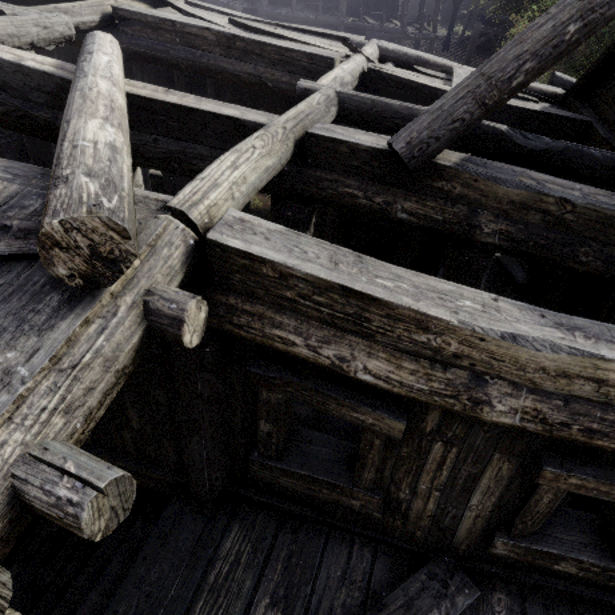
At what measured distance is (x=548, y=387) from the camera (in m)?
2.71

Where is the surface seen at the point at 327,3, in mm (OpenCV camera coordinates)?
(1428, -18578, 26673)

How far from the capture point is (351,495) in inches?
158

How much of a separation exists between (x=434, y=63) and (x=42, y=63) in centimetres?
735

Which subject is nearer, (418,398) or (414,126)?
(418,398)

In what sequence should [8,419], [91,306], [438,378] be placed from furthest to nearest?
[438,378], [91,306], [8,419]

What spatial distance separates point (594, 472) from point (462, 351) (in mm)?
1450

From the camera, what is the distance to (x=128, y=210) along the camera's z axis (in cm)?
250

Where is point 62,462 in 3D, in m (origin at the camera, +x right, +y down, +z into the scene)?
(-1.07, 0.69, 2.00)

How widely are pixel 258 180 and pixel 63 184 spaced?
1704 millimetres

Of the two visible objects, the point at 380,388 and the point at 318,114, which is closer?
the point at 380,388

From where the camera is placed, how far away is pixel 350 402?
10.9 feet

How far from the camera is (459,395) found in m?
2.86

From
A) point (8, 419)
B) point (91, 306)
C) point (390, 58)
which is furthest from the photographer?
point (390, 58)

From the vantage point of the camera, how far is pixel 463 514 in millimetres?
3782

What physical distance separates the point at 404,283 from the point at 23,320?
2.19 m

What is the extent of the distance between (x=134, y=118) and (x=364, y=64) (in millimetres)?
4886

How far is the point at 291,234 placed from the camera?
3.06m

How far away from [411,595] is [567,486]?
1.94m

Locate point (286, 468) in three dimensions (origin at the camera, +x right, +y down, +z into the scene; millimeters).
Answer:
(-176, 1542, 4064)

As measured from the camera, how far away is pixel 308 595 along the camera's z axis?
158 inches

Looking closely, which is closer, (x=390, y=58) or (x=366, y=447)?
(x=366, y=447)

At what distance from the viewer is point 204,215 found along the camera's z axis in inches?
123
